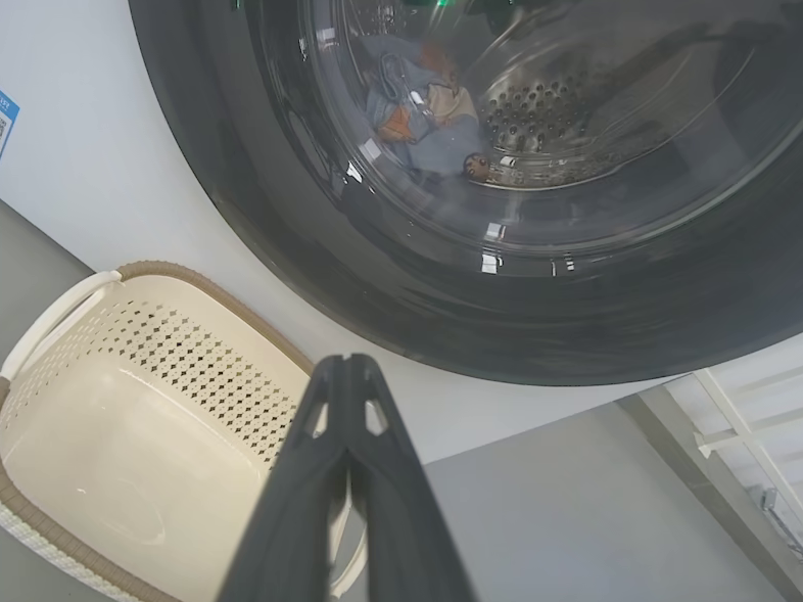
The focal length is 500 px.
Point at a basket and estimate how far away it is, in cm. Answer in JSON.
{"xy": [141, 399], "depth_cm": 47.4}
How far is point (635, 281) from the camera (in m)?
0.319
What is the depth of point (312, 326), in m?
0.453
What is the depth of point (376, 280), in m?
0.347
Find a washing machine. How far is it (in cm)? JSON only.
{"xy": [277, 61], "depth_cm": 29.6}
